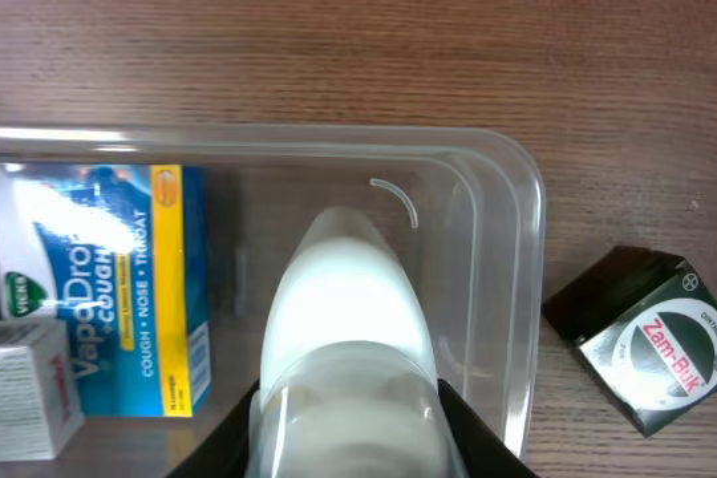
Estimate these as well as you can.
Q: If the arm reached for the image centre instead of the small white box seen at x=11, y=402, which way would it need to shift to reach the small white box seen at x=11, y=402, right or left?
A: left
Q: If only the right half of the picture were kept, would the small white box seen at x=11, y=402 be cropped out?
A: yes
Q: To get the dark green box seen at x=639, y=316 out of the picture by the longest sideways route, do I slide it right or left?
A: left
